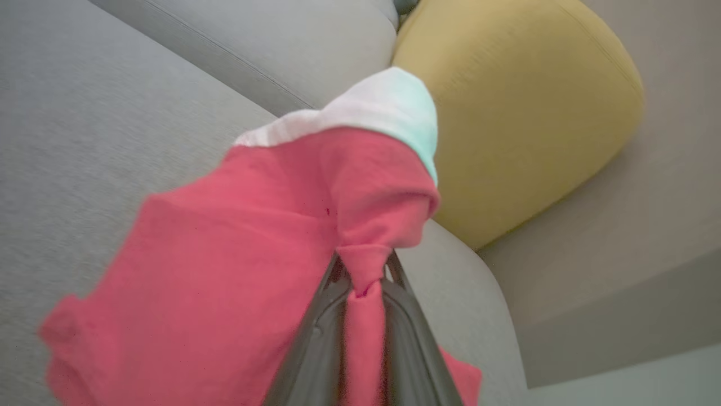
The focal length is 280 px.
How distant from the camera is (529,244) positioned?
50.2 centimetres

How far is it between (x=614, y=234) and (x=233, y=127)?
0.522 metres

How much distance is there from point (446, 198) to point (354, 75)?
1.231 ft

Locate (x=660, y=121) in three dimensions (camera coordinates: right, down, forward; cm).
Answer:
(46.4, -16.1, 40.6)

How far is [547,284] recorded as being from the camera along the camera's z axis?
0.442 metres

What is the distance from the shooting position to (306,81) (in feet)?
1.647

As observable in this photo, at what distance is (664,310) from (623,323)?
0.053 meters

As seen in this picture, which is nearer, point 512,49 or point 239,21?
point 512,49

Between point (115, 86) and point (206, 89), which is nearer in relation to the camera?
point (115, 86)

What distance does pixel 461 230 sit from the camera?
0.544 m

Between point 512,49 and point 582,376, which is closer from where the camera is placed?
point 512,49

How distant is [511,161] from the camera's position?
1.406ft

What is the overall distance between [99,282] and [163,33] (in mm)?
458

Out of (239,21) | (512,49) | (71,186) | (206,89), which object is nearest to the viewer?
(71,186)

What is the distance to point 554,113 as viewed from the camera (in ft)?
1.232

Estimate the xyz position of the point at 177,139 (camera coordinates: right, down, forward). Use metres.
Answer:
(-0.159, -0.074, 0.237)

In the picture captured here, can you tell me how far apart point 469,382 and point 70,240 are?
0.292m

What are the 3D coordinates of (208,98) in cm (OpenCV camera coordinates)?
(-16.7, -13.9, 30.0)

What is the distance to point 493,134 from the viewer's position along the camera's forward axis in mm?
407

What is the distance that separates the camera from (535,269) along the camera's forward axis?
472 mm

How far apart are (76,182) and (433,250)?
361mm

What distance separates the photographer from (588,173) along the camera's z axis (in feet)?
1.405

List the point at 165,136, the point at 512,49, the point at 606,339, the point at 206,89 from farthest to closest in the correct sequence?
the point at 606,339, the point at 512,49, the point at 206,89, the point at 165,136
